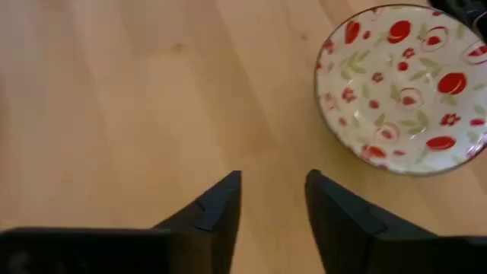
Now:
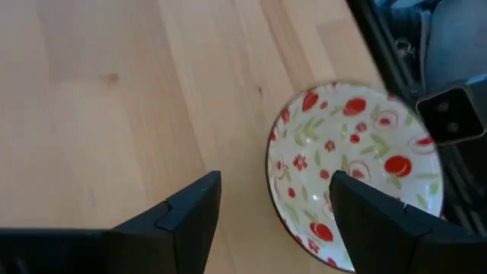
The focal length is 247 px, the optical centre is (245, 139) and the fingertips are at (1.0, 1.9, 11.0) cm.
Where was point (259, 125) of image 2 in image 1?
[306, 69]
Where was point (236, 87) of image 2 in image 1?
[280, 37]
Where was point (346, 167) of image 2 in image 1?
[396, 95]
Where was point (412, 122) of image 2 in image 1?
[465, 32]
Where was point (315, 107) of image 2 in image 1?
[358, 38]
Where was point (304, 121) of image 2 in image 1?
[349, 54]
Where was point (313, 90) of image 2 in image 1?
[353, 18]
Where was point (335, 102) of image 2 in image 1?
[378, 30]
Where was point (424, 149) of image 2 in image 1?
[481, 58]
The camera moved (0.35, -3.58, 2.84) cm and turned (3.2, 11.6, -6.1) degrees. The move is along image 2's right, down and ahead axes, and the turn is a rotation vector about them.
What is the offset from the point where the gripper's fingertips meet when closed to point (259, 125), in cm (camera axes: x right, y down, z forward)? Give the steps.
Same point in image 1: (306, 69)
Lens distortion: small
With the camera's turn undone = (306, 69) rotated by (-3.2, -11.6, 6.1) degrees = (260, 90)
Shift in y = 90 - 125 = -35 px
Pixels from centre = 90 - 139 = -49 px
Depth = (focal length * move down - pixels from centre * move ahead) / shift = (247 * (-3.58) - (-49) * 2.84) / (-35) = (-884.26 - (-139.16)) / (-35) = -745.1 / (-35) = 21.3 cm
Right of the camera = (x - centre x) * depth / focal length = (259 - 245) * 21.3 / 247 = 1.2 cm
Down from the camera = (y - centre y) * depth / focal length = (125 - 139) * 21.3 / 247 = -1.2 cm
From the fingertips = (right, down, depth) - fingertips = (1.2, -1.2, 21.3) - (1.0, 1.9, 11.0) = (0.2, -3.1, 10.3) cm
Is that point where the fingertips would close? no
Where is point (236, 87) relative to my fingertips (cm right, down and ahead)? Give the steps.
Same point in image 1: (280, 37)
Lens distortion: small
With the camera's turn undone = (280, 37) rotated by (-3.2, -11.6, 6.1) degrees = (239, 55)
Shift in y = 55 - 87 = -32 px
Pixels from centre = 55 - 139 = -84 px
Depth = (focal length * move down - pixels from centre * move ahead) / shift = (247 * (-3.58) - (-84) * 2.84) / (-32) = (-884.26 - (-238.56)) / (-32) = -645.7 / (-32) = 20.2 cm
Right of the camera = (x - centre x) * depth / focal length = (236 - 245) * 20.2 / 247 = -0.7 cm
Down from the camera = (y - centre y) * depth / focal length = (87 - 139) * 20.2 / 247 = -4.3 cm
From the fingertips = (right, down, depth) - fingertips = (-0.7, -4.3, 20.2) - (1.0, 1.9, 11.0) = (-1.7, -6.2, 9.2) cm
Is that point where the fingertips would close? no
